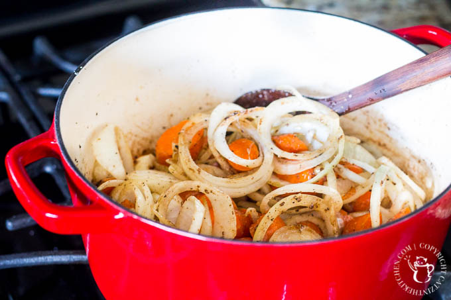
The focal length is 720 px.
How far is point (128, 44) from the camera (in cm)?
52.1
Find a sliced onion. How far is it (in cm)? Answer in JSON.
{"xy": [227, 183], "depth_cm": 49.2}
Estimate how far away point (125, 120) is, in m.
0.555
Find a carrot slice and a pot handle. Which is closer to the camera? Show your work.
Carrot slice: pixel (174, 139), depth ≈ 54.9 cm
Pot handle: pixel (41, 202), depth ≈ 38.6 cm
Depths: 38.6 < 54.9
Closer to the camera: pot handle
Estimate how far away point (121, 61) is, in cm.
52.3
